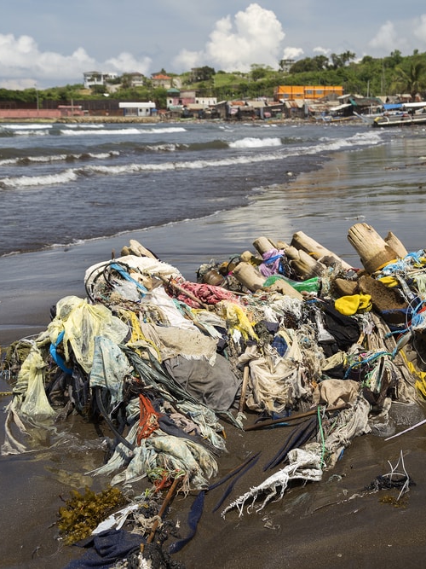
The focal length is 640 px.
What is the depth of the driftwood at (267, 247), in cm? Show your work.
Edges: (256, 251), (277, 244)
True size ≈ 24.4 cm
Size in the image = √((277 − 256)² + (251 − 244)²) = 22 px
Distance = focal length × true size ÷ size in the image = 640 × 24.4 ÷ 22 = 709.8 cm
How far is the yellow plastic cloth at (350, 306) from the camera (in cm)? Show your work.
Edges: (334, 307), (371, 302)
True size ≈ 32.2 cm
Size in the image = √((371 − 334)² + (307 − 302)²) = 37 px
Distance = focal length × true size ÷ size in the image = 640 × 32.2 ÷ 37 = 557.0 cm
